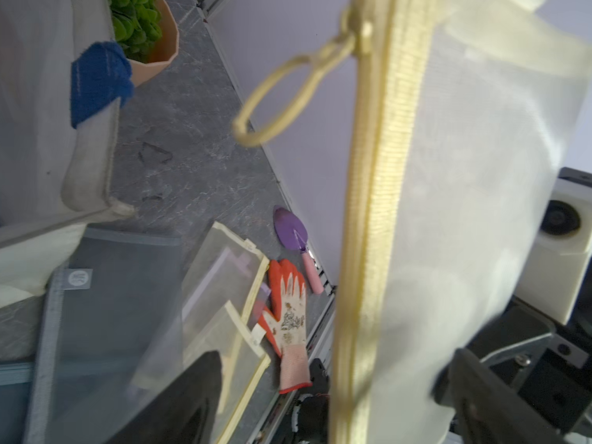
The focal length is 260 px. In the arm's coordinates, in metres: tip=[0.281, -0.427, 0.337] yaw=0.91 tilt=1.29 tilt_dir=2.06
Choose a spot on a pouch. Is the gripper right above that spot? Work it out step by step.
Pouch: at (458, 189)
Where the gripper would land: (52, 391)
Offset right in the image ≈ -0.013 m, after correcting for the viewing angle (in raw pixels, the point is right of the landing spot)
Offset up in the image ≈ 0.040 m
Image right, in the arm's axes = (cos(yaw), sin(yaw)) = (cos(0.91), sin(0.91)) = (0.614, 0.790)
Image up, in the arm's axes = (-sin(yaw), cos(yaw)) = (-0.790, 0.614)
Move = offset right × image right + offset up × image up = -0.013 × (0.614, 0.790) + 0.040 × (-0.790, 0.614) = (-0.040, 0.014) m
Goal = tip + move = (0.281, -0.427) + (-0.040, 0.014) = (0.241, -0.413) m
Distance to move = √((-0.040)² + 0.014²) = 0.042 m
Lined up (within 0.02 m)? 0.042 ≥ 0.02, so no
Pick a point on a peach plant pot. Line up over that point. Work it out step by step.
Peach plant pot: at (153, 47)
Where the gripper would land: (52, 391)
Offset right in the image ≈ -0.083 m, after correcting for the viewing angle (in raw pixels, the point is right of the landing spot)
Offset up in the image ≈ 0.314 m
Image right, in the arm's axes = (cos(yaw), sin(yaw)) = (cos(0.91), sin(0.91)) = (0.614, 0.790)
Image up, in the arm's axes = (-sin(yaw), cos(yaw)) = (-0.790, 0.614)
Move = offset right × image right + offset up × image up = -0.083 × (0.614, 0.790) + 0.314 × (-0.790, 0.614) = (-0.299, 0.127) m
Goal = tip + move = (0.281, -0.427) + (-0.299, 0.127) = (-0.018, -0.300) m
Distance to move = √((-0.299)² + 0.127²) = 0.325 m
Lined up already (within 0.02 m)? 0.325 ≥ 0.02, so no
